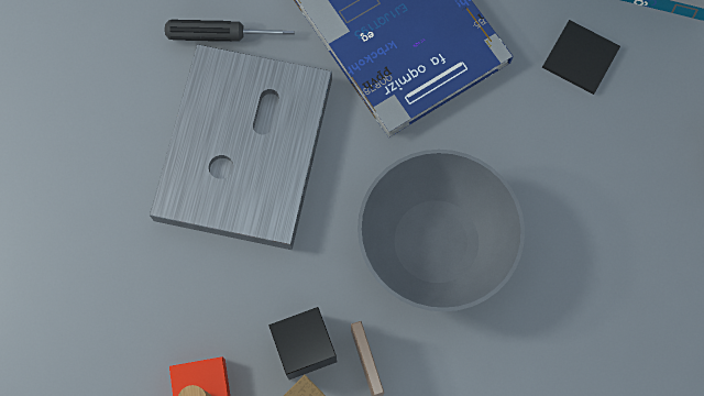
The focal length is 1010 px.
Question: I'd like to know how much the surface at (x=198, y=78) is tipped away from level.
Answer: 0 degrees.

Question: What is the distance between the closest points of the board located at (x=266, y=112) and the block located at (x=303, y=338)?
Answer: 5.6 centimetres.

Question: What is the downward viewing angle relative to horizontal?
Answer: 74 degrees.

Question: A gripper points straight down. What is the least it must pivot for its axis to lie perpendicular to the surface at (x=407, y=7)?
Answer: 0 degrees.

